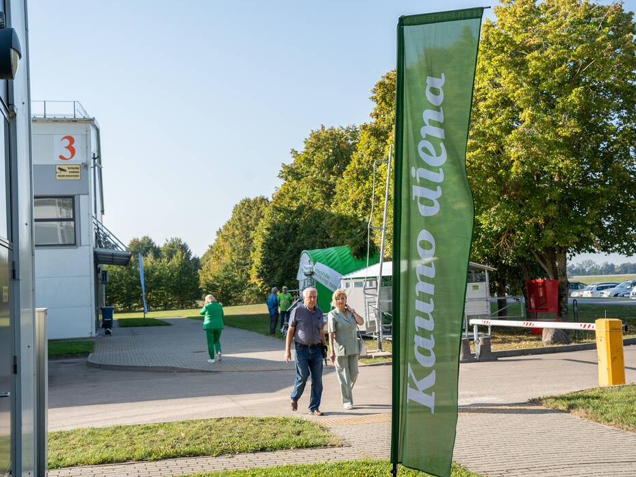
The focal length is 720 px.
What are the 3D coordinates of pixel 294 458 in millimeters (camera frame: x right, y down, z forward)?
(-250, 2296, 7523)

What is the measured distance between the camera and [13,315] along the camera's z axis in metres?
4.72

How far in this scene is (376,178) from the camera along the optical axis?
28.8 metres

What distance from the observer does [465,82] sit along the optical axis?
500 cm

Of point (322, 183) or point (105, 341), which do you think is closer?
point (105, 341)

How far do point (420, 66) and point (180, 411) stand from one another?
302 inches

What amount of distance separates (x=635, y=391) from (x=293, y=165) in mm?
50377

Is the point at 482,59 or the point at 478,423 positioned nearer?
the point at 478,423

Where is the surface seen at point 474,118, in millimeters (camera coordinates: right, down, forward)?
(4962, -3792, 22764)

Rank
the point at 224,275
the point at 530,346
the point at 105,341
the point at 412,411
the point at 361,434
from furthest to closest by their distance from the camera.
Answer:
the point at 224,275
the point at 105,341
the point at 530,346
the point at 361,434
the point at 412,411

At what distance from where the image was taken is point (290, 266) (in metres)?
51.4

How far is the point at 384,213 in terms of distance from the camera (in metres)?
23.3

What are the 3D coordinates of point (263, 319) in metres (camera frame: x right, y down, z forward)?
(-3.16, 4.66, 41.58)

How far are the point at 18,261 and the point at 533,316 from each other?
68.7 feet

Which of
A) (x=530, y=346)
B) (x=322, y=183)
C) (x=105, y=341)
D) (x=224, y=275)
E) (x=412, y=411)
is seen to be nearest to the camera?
(x=412, y=411)

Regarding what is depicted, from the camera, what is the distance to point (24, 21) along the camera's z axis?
5.65 meters

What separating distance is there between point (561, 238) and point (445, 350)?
57.0 ft

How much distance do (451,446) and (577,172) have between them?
703 inches

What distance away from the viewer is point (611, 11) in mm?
22827

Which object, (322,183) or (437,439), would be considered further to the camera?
(322,183)

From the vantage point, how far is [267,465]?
7.26m

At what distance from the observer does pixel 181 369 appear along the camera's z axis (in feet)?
56.5

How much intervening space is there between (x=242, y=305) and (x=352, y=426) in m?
65.8
